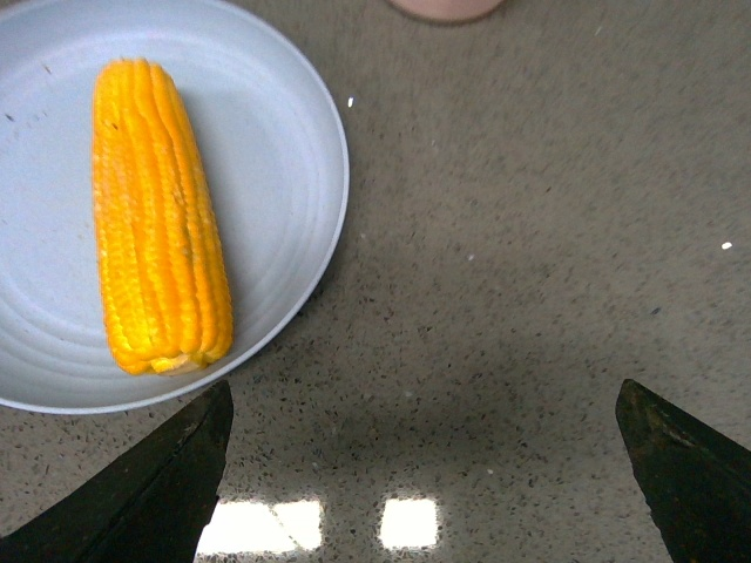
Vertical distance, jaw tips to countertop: 14 centimeters
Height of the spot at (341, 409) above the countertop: 0 centimeters
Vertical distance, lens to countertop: 24 centimeters
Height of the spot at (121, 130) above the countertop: 5 centimeters
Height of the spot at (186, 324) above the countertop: 5 centimeters
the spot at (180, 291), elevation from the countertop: 5 centimeters
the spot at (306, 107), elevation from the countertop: 2 centimeters
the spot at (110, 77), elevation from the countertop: 4 centimeters
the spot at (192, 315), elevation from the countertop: 5 centimeters
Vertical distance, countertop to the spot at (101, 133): 5 centimeters
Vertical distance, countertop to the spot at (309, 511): 0 centimeters
